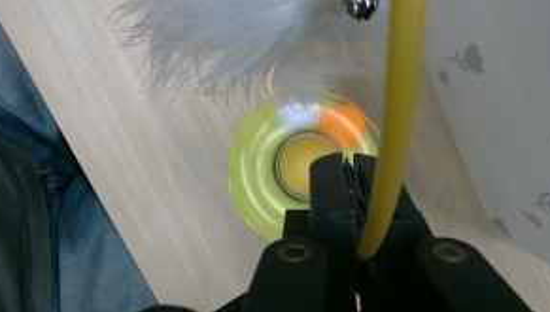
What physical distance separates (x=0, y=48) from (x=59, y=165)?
10.5cm

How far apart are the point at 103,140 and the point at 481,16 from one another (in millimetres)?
278

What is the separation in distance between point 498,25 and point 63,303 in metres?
0.376

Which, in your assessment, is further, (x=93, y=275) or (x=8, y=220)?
(x=93, y=275)

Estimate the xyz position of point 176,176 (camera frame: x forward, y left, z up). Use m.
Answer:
(0.332, 0.077, -0.016)

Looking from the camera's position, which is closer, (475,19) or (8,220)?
(475,19)

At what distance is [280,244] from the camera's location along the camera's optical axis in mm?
78

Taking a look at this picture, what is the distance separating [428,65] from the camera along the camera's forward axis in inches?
11.94

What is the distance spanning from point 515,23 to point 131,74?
0.865ft

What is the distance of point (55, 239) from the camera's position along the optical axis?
0.361m

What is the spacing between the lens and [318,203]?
0.090 m

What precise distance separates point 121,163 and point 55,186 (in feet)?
0.283

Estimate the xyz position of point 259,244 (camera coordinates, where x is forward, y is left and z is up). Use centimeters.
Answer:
(33.6, 1.2, -7.2)

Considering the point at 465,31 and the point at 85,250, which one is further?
the point at 85,250

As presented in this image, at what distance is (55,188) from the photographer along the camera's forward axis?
1.229 ft

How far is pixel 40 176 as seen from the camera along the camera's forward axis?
0.353 meters

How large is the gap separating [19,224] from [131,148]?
102mm

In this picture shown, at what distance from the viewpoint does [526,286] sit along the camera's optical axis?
0.336 m

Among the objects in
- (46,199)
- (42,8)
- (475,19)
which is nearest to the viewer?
(475,19)

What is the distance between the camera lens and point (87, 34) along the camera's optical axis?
32.4 cm

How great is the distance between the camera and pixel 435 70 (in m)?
0.295

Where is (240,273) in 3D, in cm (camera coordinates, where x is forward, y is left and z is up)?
(33.8, 2.7, -9.6)

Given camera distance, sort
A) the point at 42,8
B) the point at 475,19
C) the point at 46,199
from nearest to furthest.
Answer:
the point at 475,19
the point at 42,8
the point at 46,199
